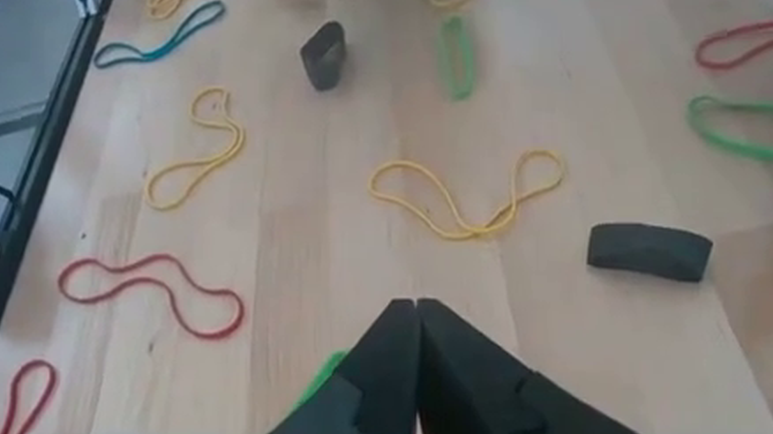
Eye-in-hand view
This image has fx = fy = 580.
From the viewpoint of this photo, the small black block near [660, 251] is 0.267 m away.
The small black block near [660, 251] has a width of 0.022 m.
